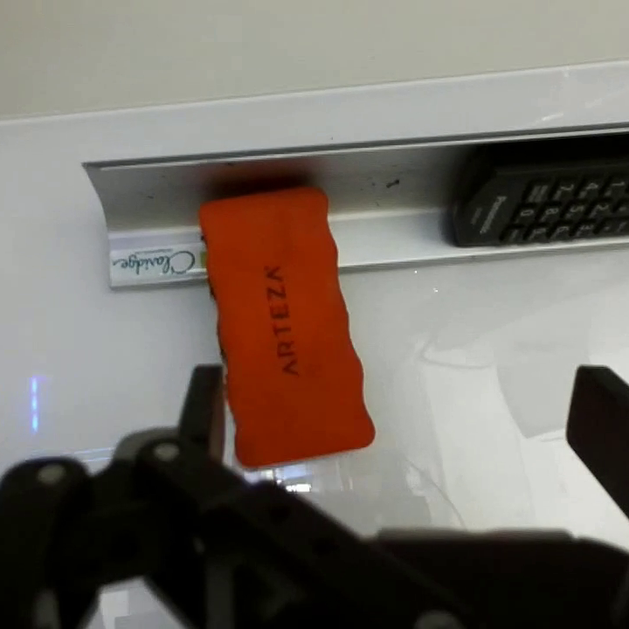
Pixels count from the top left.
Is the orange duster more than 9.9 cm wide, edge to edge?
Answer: nope
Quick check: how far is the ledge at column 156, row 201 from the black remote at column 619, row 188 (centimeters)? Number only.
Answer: 18.8
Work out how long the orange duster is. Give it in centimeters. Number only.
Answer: 11.2
